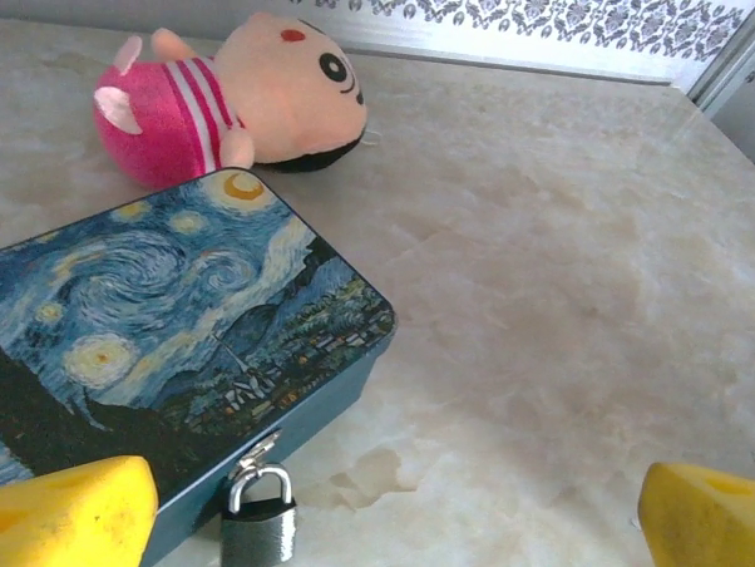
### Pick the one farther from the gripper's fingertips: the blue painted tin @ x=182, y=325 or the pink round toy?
the pink round toy

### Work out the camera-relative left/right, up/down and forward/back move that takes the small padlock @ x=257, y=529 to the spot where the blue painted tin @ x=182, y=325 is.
1.1 inches left / 3.4 inches up / 0.3 inches back

